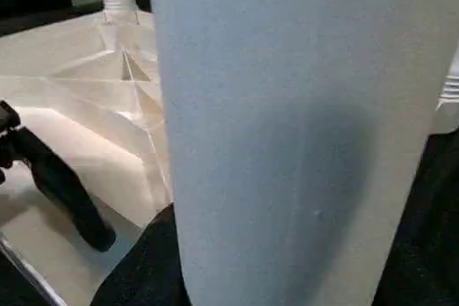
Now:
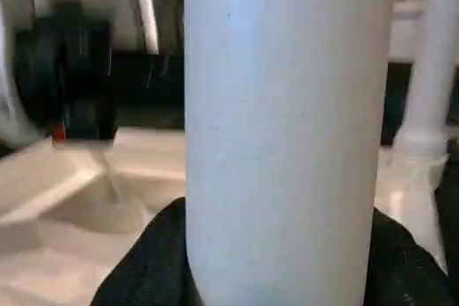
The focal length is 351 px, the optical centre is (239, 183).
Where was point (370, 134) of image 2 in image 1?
on the gripper
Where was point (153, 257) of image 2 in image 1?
on the gripper
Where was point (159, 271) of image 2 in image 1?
on the gripper
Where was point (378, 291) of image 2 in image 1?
on the gripper
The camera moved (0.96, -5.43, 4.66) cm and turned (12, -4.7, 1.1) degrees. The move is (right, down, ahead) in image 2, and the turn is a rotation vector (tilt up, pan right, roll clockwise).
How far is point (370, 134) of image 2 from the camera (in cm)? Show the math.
In image 1: it moves with the camera, so can't triangulate
Depth by eye ≈ 6.6 cm
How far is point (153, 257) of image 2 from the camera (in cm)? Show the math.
In image 1: it moves with the camera, so can't triangulate
Depth by eye ≈ 7.5 cm
